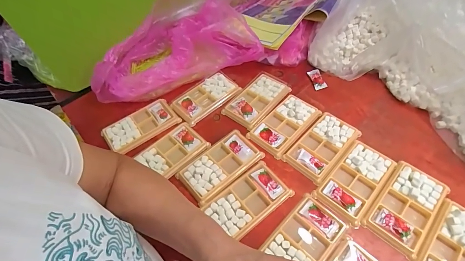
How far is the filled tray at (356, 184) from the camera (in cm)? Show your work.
Edge pixels: (374, 149), (334, 213)
Actual size ≈ 12.2 cm
Apparent size = √((374 − 334)² + (213 − 149)²) = 75 px
Focal length ≈ 260 px
Distance = focal length × actual size / apparent size = 260 × 12.2 / 75 = 42.3 cm
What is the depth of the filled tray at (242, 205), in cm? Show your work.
Edge pixels: (219, 225), (277, 176)
Actual size ≈ 12.0 cm
Apparent size = √((277 − 219)² + (225 − 176)²) = 76 px
Distance = focal length × actual size / apparent size = 260 × 12.0 / 76 = 41.1 cm
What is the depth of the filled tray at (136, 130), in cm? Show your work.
Edge pixels: (107, 145), (171, 108)
Actual size ≈ 14.5 cm
Apparent size = √((171 − 107)² + (145 − 108)²) = 74 px
Distance = focal length × actual size / apparent size = 260 × 14.5 / 74 = 50.9 cm
